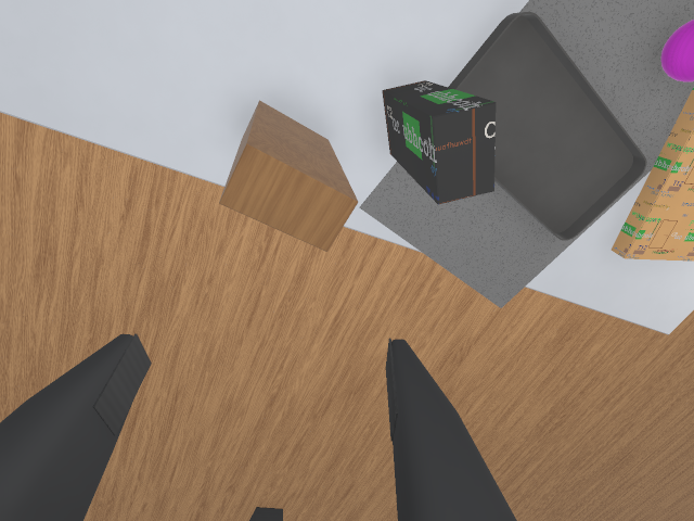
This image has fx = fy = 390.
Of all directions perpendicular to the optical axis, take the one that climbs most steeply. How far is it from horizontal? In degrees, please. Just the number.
31
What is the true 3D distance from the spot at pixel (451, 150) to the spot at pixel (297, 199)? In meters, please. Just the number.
0.112
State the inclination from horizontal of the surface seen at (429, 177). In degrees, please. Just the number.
90
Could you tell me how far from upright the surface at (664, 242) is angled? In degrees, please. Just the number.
90
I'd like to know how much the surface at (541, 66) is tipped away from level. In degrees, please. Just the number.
0
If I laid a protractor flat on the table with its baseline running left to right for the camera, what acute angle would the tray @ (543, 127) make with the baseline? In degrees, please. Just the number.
39
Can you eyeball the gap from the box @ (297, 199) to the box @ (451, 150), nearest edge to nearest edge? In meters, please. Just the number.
0.061
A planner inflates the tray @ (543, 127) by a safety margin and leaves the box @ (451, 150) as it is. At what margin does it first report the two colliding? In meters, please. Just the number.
0.004
